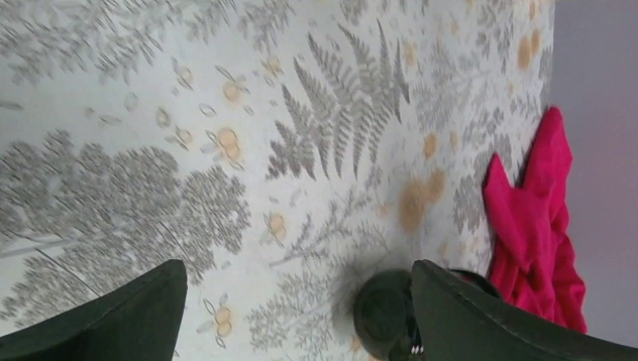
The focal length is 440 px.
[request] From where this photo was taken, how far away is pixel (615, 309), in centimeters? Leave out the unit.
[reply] 70.8
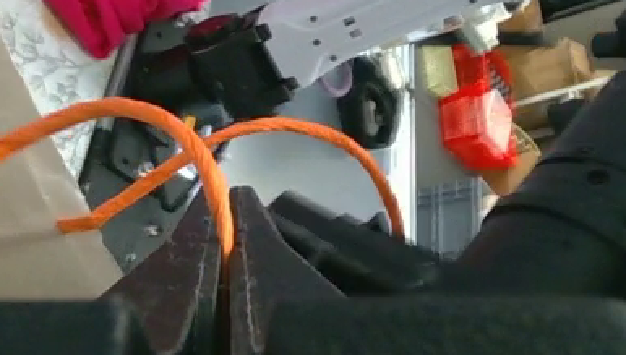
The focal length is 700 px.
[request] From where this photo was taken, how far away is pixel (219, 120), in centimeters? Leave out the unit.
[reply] 60.8
